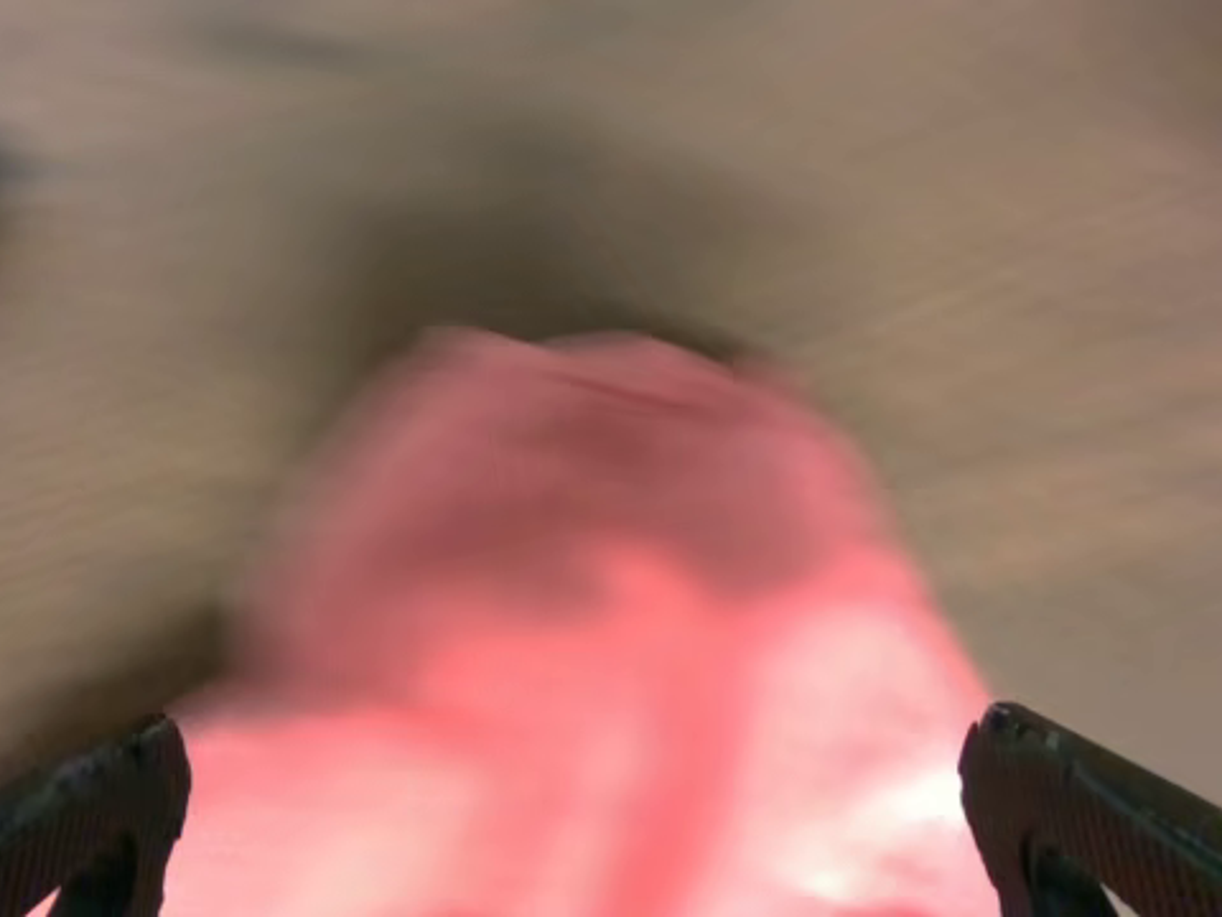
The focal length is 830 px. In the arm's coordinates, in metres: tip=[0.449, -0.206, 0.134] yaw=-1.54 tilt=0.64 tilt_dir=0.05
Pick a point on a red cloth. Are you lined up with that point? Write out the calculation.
Red cloth: at (612, 689)
Spot straight below the gripper: (577, 672)
Error right in the picture ≈ 0.009 m
Error up in the picture ≈ -0.003 m
Picture right, in the arm's axes = (cos(yaw), sin(yaw)) = (cos(-1.54), sin(-1.54)) = (0.031, -1.000)
Picture up, in the arm's axes = (-sin(yaw), cos(yaw)) = (1.000, 0.031)
Move = error right * picture right + error up * picture up = 0.009 * (0.031, -1.000) + (-0.003) * (1.000, 0.031) = (-0.003, -0.009) m
Goal = tip + move = (0.449, -0.206) + (-0.003, -0.009) = (0.446, -0.215) m
Length of the move = sqrt((-0.003)^2 + (-0.009)^2) = 0.009 m
Lined up (within 0.02 m)? 0.009 < 0.02, so yes
